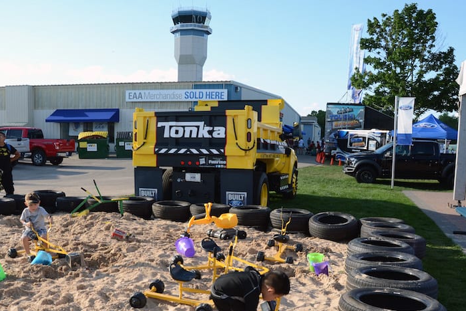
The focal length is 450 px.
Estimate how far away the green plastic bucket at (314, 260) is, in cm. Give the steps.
Edges: (313, 252), (313, 271)
Physical size ≈ 27.2 cm
Size in the image = 271 - 252 = 19 px
Distance from the camera = focal length * physical size / size in the image = 450 * 27.2 / 19 = 644.2 cm
